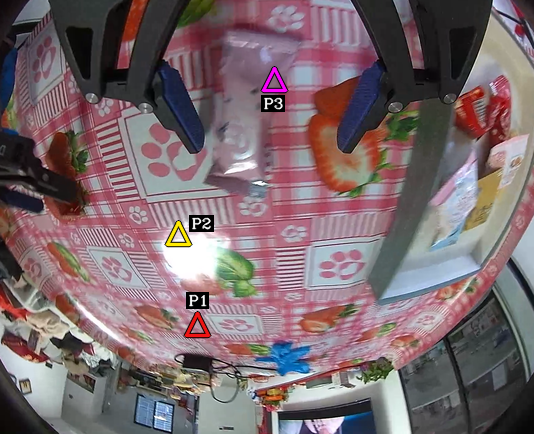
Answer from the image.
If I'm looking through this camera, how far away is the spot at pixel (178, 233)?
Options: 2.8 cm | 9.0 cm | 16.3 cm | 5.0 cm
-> 16.3 cm
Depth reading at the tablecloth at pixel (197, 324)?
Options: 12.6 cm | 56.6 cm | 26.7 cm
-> 26.7 cm
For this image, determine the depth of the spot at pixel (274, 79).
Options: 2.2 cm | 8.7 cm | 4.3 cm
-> 8.7 cm
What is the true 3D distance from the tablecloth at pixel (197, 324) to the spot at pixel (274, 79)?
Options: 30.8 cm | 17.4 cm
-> 30.8 cm
